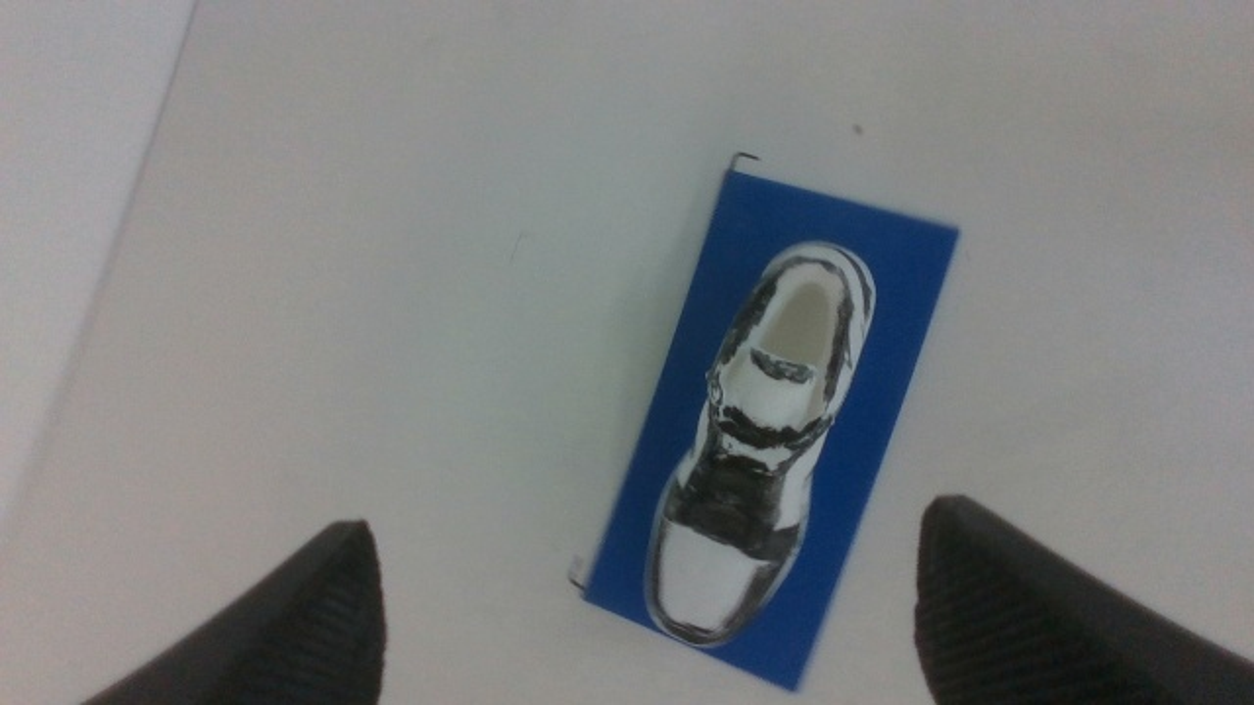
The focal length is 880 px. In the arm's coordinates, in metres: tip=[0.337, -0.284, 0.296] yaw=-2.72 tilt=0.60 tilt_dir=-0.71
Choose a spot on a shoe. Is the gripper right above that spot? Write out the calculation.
Shoe: pixel (763, 451)
Spot straight below the gripper: (827, 512)
Gap right in the image: about -0.016 m
Gap up in the image: about 0.024 m
Image right, in the arm's axes = (cos(yaw), sin(yaw)) = (cos(-2.72), sin(-2.72)) = (-0.912, -0.409)
Image up, in the arm's axes = (-sin(yaw), cos(yaw)) = (0.409, -0.912)
Move = gap right * image right + gap up * image up = -0.016 * (-0.912, -0.409) + 0.024 * (0.409, -0.912) = (0.024, -0.015) m
Target = tip + move = (0.337, -0.284) + (0.024, -0.015) = (0.361, -0.299) m
Length of the move = sqrt(0.024^2 + (-0.015)^2) = 0.028 m
Lined up (within 0.02 m)? 0.028 >= 0.02, so no
